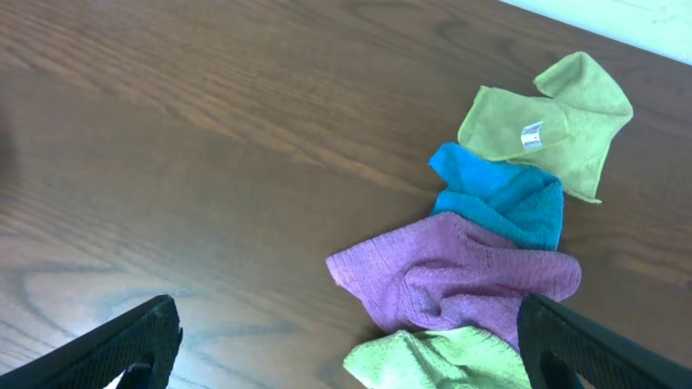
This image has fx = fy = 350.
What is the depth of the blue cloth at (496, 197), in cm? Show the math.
Real size: about 13.0 cm
Endpoints: (446, 183), (561, 217)
Apparent size = sqrt((561 - 446)^2 + (217 - 183)^2) = 120 px
Distance from the camera = focal length * real size / apparent size = 350 * 13.0 / 120 = 37.9 cm
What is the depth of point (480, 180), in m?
0.411
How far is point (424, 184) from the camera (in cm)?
42.7
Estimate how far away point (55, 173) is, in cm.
38.6
